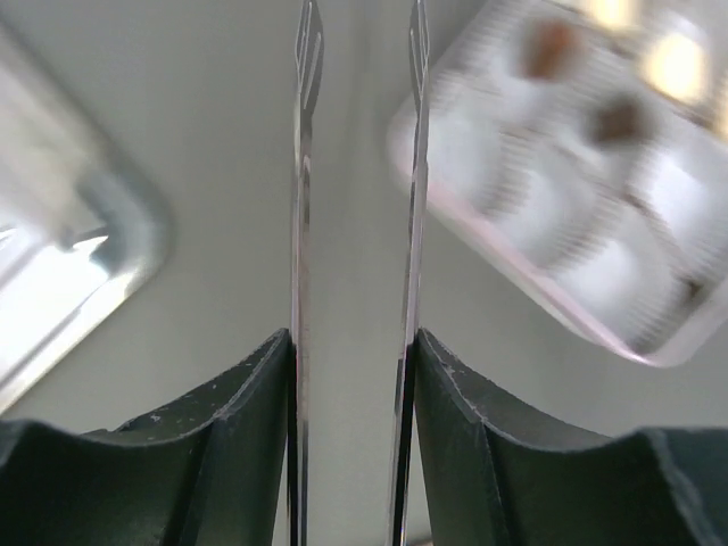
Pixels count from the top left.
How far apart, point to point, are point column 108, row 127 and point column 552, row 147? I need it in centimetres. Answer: Somewhere around 27.3 cm.
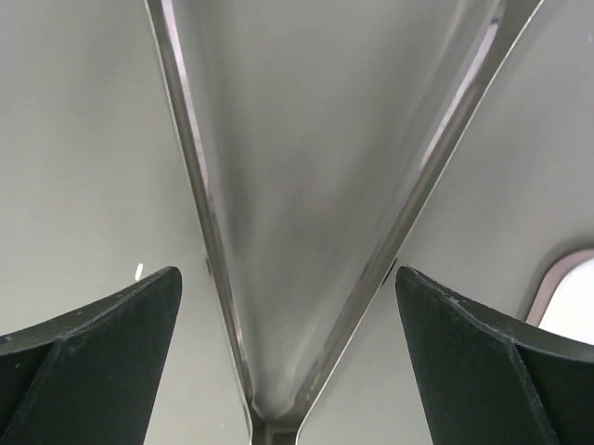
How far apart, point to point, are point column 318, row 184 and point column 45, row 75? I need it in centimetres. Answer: Somewhere around 11.6 cm.
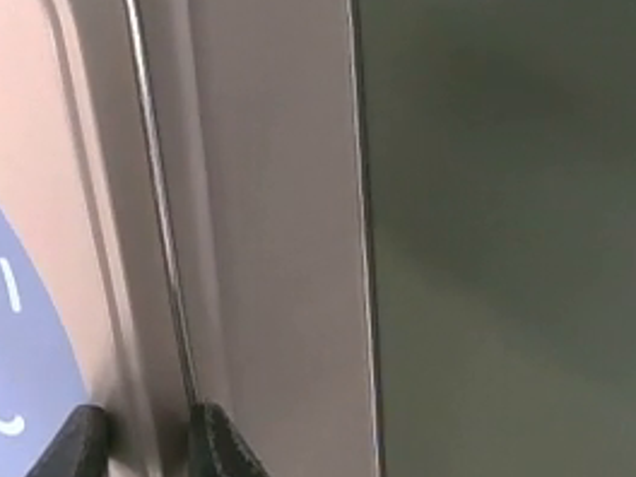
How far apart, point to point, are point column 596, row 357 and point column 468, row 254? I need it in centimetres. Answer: Somewhere around 2.8 cm.
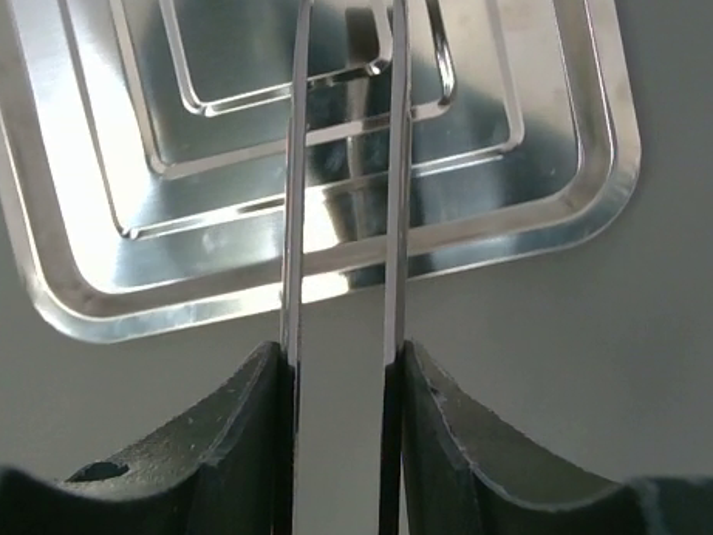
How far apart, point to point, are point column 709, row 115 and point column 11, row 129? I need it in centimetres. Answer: Somewhere around 28.6 cm.
